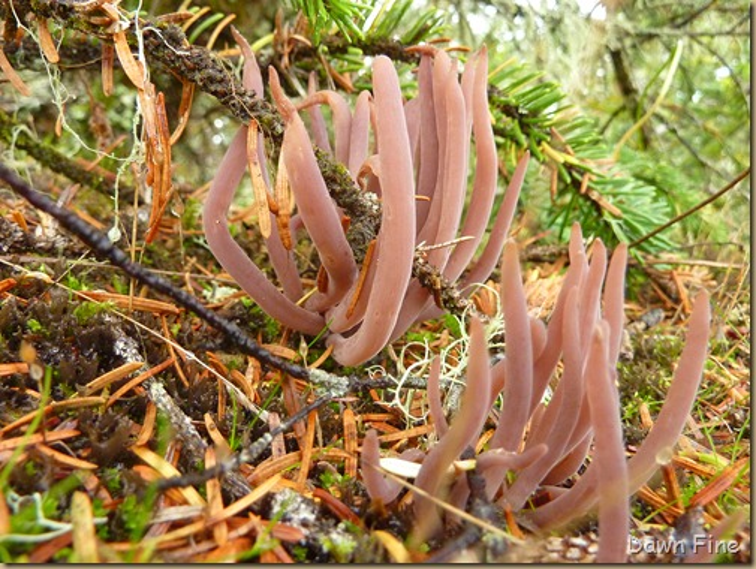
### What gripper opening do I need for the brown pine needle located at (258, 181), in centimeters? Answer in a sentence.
My estimate is 0.2 cm.

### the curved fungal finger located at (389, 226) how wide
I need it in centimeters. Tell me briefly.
Close to 0.5 cm.

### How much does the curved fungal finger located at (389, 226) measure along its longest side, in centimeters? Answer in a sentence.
I'd say 4.5 cm.

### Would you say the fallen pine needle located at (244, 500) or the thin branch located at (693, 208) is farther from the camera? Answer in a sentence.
That would be the thin branch.

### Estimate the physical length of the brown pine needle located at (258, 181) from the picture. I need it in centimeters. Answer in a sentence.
That's around 1.9 cm.

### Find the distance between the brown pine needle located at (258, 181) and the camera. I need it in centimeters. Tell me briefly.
Depth: 16.5 cm.

